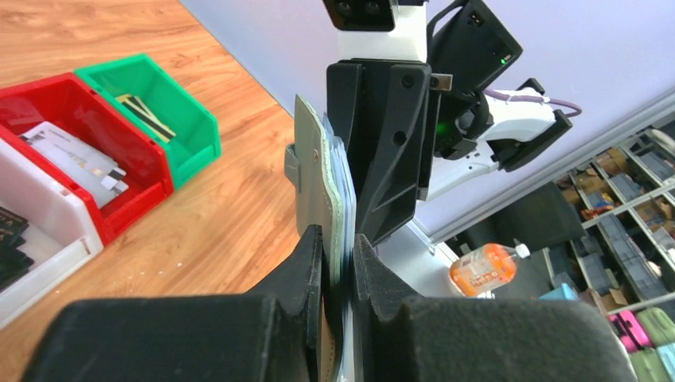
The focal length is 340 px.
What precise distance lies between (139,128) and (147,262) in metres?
0.168

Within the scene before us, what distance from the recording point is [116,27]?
607 millimetres

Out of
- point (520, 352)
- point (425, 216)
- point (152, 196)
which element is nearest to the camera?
point (520, 352)

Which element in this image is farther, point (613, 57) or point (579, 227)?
point (579, 227)

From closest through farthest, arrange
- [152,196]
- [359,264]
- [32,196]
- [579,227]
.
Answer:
[359,264]
[32,196]
[152,196]
[579,227]

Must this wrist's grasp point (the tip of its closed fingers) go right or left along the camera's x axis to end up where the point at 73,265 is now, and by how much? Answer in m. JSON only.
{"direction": "left", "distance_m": 0.274}

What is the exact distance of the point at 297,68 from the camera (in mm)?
856

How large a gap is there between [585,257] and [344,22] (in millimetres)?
5345

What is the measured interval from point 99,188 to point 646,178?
20.540 feet

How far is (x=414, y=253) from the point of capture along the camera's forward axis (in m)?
0.881

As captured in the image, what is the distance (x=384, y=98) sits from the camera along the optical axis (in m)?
0.212

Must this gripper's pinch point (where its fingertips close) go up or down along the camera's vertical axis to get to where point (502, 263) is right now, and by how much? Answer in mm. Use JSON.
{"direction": "down", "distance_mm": 152}

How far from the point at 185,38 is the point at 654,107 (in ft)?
3.152

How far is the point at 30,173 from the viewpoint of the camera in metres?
0.324

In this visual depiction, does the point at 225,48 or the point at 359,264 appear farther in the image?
the point at 225,48

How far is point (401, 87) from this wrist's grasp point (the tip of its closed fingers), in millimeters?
100

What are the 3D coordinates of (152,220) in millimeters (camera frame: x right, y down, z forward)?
(-258, 35, 460)

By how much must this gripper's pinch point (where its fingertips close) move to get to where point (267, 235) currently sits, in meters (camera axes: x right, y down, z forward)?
(-0.129, 0.050, 0.434)

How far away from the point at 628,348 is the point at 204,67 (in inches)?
174.51

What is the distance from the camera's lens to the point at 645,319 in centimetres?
343.8

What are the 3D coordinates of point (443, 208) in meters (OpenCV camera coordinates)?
(0.268, 0.036, 0.921)

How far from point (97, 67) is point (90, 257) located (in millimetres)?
249

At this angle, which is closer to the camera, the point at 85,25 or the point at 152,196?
the point at 152,196

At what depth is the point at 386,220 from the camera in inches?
8.86

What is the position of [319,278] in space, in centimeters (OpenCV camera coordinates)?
(-0.7, 2.4, 9.7)

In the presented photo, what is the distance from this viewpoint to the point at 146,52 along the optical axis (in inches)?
24.60

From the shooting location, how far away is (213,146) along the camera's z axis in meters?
0.547
